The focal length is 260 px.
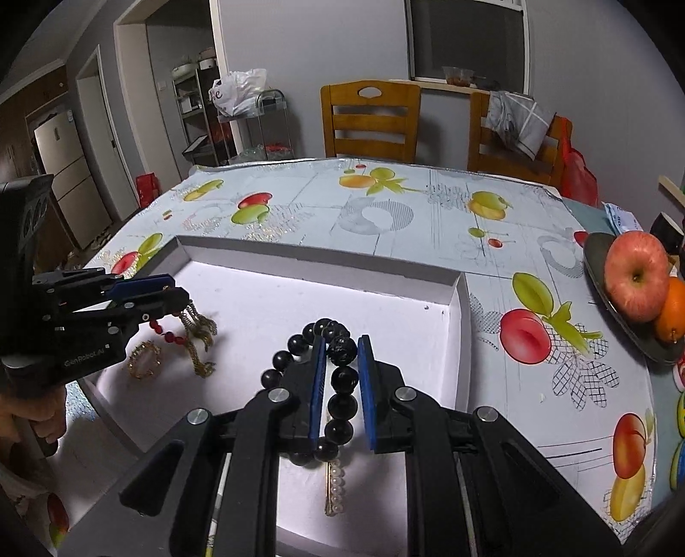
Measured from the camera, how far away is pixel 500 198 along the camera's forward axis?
330mm

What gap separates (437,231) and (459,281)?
12.3cm

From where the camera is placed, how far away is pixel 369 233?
284 millimetres

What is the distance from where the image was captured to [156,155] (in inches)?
68.19

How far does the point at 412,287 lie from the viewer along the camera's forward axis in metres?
0.20

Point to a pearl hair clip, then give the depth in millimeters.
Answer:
[335, 489], 112 millimeters

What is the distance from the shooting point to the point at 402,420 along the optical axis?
6.8cm

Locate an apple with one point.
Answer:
[635, 274]

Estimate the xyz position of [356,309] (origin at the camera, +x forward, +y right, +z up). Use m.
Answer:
(0.205, 0.013, -0.022)

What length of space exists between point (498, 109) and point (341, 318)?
0.96m

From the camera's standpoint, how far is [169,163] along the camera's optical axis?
6.225ft

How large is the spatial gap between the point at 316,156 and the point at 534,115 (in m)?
1.03

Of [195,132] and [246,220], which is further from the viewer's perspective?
[195,132]

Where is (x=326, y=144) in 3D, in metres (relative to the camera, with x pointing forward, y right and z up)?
(1.047, -0.055, 0.599)

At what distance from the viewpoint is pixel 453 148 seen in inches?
38.59

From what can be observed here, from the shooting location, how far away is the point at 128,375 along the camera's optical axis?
6.57 inches

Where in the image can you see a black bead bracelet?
(340, 381)

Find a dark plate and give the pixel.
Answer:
(600, 274)

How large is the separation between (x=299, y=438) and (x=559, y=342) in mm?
220

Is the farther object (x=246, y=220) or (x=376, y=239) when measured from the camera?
(x=246, y=220)

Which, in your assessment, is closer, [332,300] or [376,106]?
[332,300]
